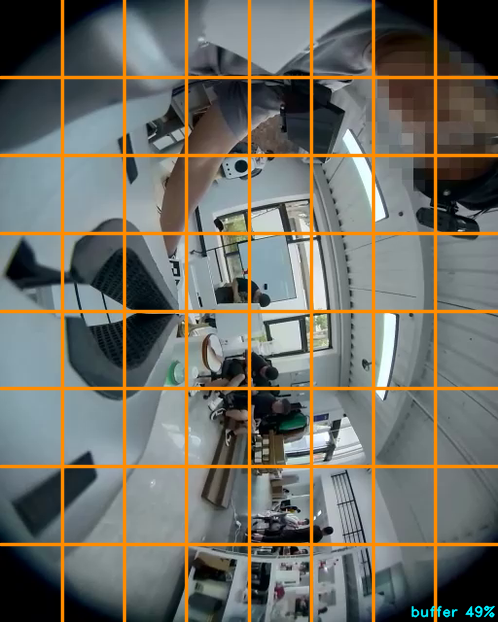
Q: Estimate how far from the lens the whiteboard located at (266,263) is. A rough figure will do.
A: 2.6 meters
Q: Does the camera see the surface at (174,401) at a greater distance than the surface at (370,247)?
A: No
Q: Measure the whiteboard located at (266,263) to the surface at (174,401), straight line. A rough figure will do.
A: 2.6 meters
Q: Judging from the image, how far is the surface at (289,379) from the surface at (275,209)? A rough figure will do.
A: 3.7 meters
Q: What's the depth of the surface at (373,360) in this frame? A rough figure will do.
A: 2.1 meters
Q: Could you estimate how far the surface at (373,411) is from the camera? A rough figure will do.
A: 2.0 meters
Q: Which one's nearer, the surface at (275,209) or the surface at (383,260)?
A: The surface at (383,260)
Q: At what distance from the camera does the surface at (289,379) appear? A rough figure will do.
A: 2.9 meters
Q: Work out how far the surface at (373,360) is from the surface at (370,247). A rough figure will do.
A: 1.9 meters
